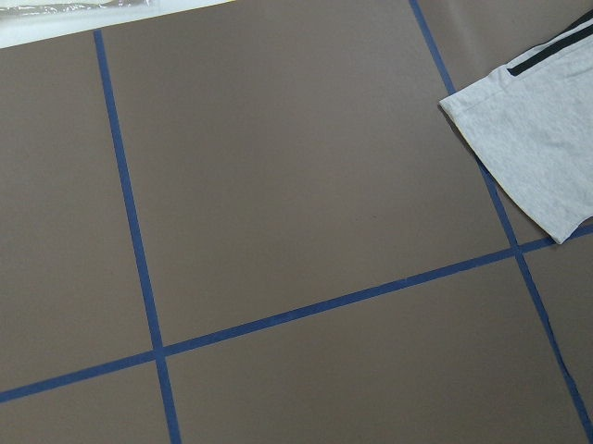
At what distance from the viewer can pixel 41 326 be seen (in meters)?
0.437

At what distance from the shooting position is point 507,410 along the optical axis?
440 mm

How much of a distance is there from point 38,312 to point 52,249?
0.066 meters

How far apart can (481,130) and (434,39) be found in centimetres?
13.7

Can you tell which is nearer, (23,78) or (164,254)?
(164,254)

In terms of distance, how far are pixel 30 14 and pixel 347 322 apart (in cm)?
62.2

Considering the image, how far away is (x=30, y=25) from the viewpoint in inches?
24.45

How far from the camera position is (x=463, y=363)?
45.0cm

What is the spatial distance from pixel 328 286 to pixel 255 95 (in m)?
0.242

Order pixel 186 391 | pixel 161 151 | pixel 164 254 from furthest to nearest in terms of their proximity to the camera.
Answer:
pixel 161 151 > pixel 164 254 > pixel 186 391

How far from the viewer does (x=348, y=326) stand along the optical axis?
45.3 cm

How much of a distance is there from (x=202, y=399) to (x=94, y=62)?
1.335ft

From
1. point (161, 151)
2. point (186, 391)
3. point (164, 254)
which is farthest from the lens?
point (161, 151)

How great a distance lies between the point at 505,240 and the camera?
0.487 meters

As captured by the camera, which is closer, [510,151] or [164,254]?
[164,254]

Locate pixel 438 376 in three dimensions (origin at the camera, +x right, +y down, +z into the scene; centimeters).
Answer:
(14.7, 15.8, 44.5)

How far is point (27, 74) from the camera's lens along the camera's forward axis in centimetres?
50.7

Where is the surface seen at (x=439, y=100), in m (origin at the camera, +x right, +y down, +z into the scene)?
(0.175, -0.153, 0.529)

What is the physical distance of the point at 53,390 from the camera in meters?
0.422

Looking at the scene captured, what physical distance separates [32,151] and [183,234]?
19.8cm

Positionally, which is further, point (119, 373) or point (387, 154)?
point (387, 154)

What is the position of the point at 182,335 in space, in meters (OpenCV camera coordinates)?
(-0.118, 0.114, 0.442)

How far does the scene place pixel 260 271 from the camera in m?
0.463
